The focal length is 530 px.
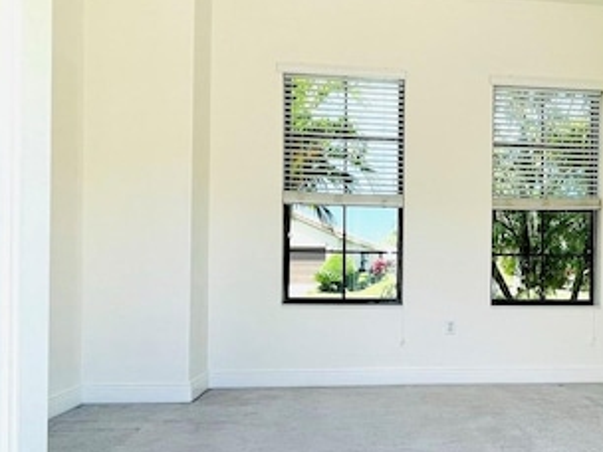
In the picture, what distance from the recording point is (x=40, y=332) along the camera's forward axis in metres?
2.13

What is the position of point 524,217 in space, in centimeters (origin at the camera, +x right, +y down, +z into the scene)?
(189, -8, 414)

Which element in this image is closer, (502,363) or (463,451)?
(463,451)

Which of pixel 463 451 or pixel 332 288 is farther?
pixel 332 288

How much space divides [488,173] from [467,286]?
37.0 inches

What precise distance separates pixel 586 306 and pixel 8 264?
12.7 ft

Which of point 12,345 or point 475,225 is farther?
point 475,225

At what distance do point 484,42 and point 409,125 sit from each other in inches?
37.0

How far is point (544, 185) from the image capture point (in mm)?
4124

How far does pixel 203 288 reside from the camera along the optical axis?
4130 millimetres

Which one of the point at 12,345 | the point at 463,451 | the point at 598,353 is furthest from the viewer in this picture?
the point at 598,353

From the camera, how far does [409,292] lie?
4.09 m

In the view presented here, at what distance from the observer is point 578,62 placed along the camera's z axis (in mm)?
4113

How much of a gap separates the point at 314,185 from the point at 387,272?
90cm

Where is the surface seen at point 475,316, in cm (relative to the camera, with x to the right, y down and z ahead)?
(142, 73, 402)

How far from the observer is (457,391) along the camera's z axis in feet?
12.1

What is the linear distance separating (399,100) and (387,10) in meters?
0.69

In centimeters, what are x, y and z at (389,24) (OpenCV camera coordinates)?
(75, -158, 426)

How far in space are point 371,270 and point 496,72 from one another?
1.92 metres

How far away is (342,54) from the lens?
4265 mm

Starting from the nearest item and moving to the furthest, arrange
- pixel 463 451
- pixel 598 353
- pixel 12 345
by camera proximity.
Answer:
pixel 12 345, pixel 463 451, pixel 598 353

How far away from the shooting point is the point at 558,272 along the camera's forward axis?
407cm

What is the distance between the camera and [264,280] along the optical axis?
420 cm
